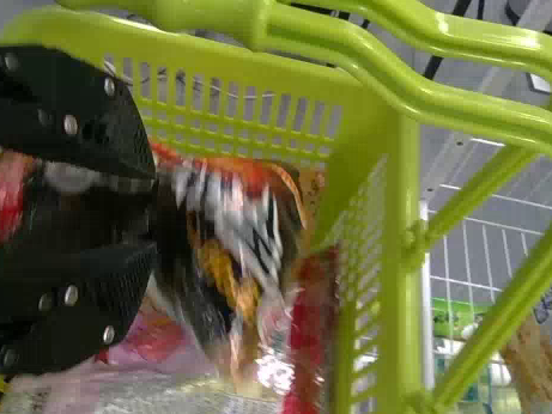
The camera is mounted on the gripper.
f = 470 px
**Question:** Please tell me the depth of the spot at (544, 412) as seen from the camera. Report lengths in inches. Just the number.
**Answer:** 15

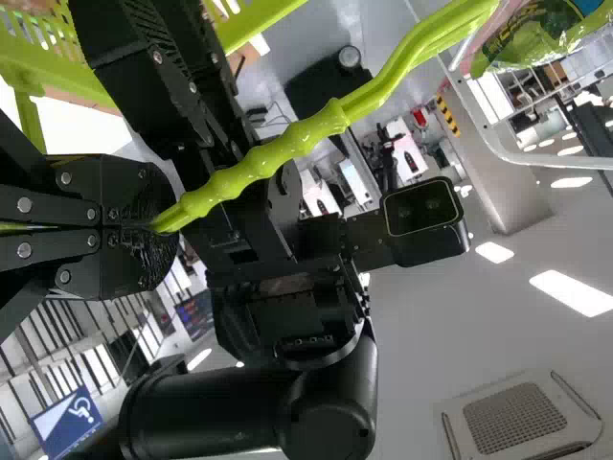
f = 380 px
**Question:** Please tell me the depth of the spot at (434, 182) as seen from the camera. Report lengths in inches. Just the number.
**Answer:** 10

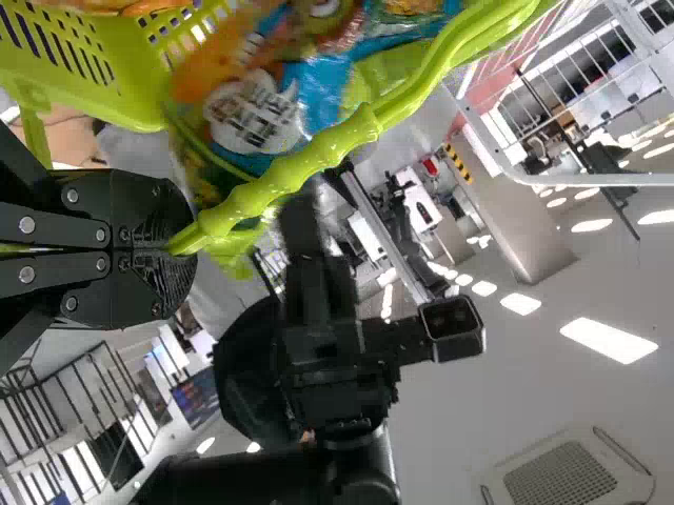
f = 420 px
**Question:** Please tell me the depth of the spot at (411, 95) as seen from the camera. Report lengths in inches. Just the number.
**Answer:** 7

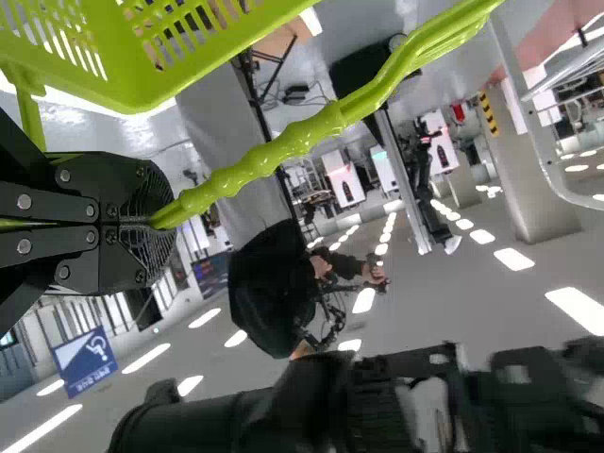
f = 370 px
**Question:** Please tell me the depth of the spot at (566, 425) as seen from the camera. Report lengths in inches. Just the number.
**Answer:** 9

